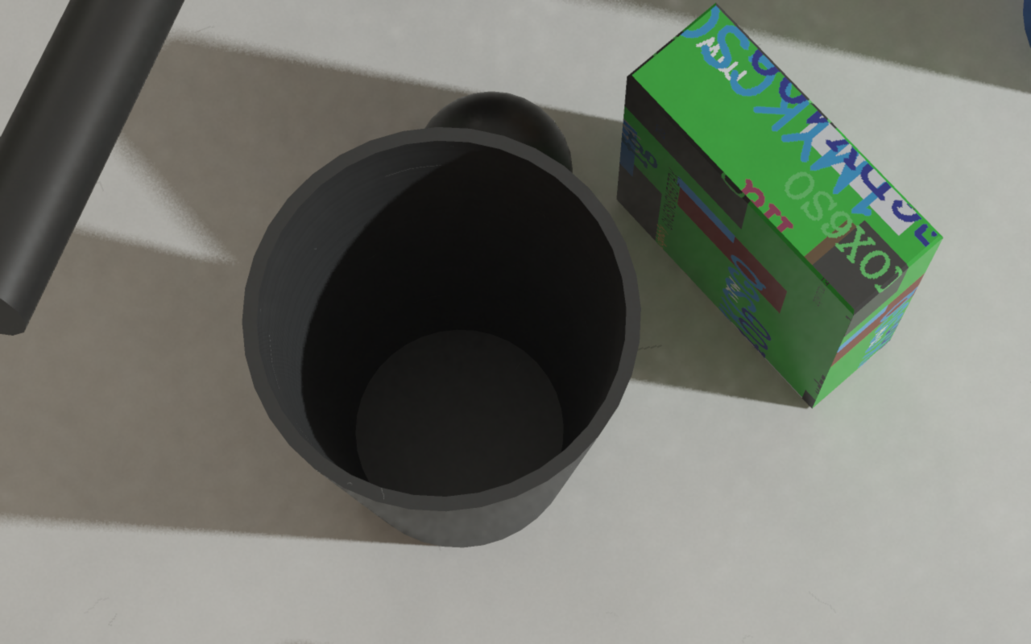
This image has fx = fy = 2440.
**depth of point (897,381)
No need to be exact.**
61 centimeters or so.

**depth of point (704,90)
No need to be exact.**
53 centimeters or so.

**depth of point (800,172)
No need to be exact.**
53 centimeters or so.

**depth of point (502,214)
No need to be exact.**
54 centimeters or so.

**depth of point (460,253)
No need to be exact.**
56 centimeters or so.

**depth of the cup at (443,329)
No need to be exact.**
61 centimeters or so.

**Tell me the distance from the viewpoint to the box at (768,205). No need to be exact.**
I'd estimate 53 centimeters.

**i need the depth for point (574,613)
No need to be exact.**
59 centimeters from the camera.

